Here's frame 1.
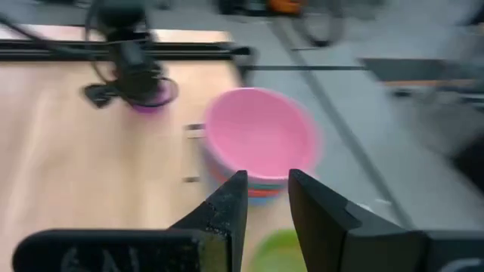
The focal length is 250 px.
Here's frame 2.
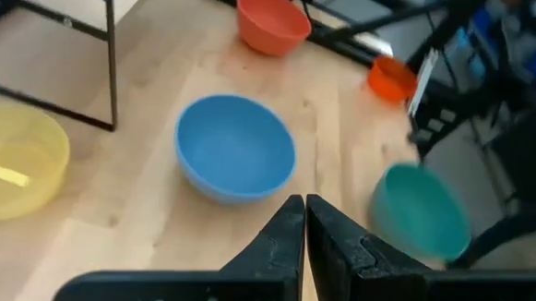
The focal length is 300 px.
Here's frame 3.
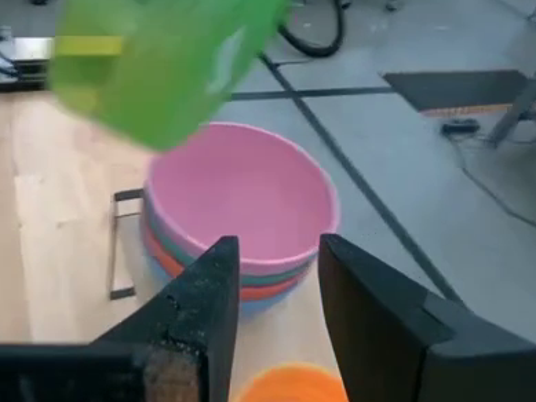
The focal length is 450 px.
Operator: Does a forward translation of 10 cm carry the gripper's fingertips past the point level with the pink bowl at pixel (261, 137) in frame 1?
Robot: no
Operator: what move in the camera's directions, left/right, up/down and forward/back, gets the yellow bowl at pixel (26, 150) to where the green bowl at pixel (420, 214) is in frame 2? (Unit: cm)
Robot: 49.8 cm right, 10.2 cm down, 16.8 cm forward
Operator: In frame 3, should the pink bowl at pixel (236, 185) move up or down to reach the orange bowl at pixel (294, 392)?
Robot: down
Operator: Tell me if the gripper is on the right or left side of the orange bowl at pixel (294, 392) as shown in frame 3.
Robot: left
